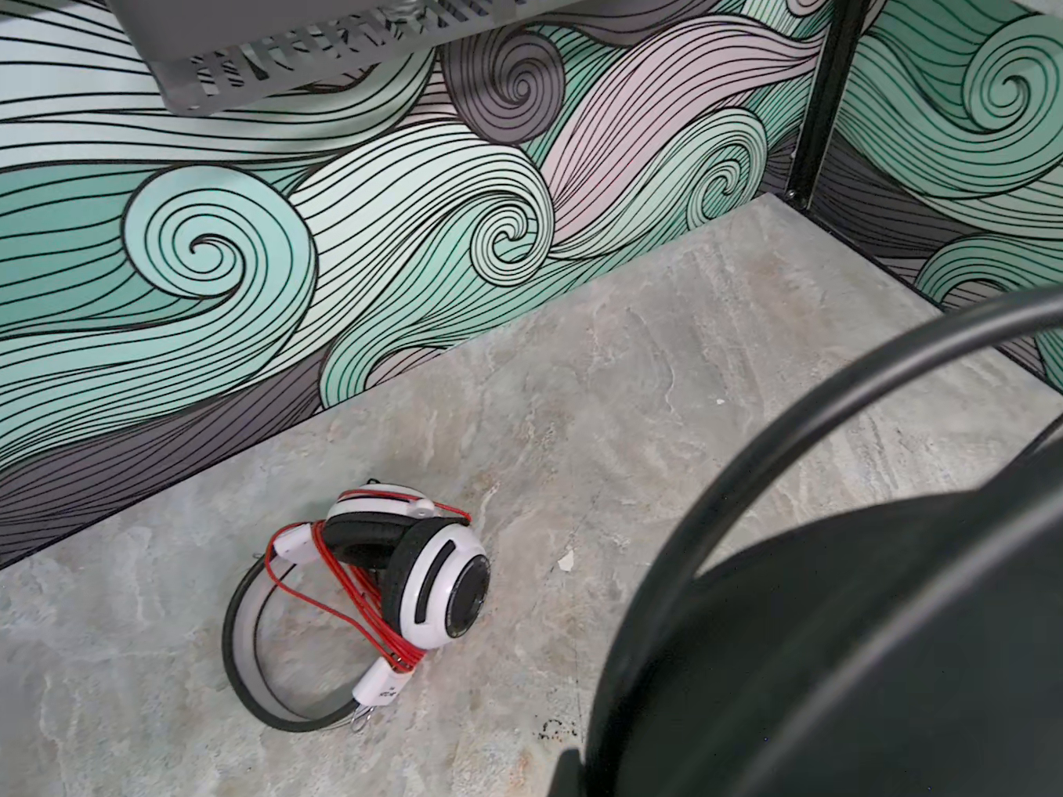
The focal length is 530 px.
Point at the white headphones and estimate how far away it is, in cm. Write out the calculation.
Position in the image: (391, 534)
Edges: (281, 529), (412, 670)
Apparent size = sqrt((412 - 281)^2 + (670 - 529)^2) = 192 px
Actual size: about 16.6 cm
Distance = focal length * actual size / apparent size = 530 * 16.6 / 192 = 45.8 cm
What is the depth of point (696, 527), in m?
0.076
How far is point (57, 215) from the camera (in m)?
0.402
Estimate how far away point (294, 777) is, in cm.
42.2
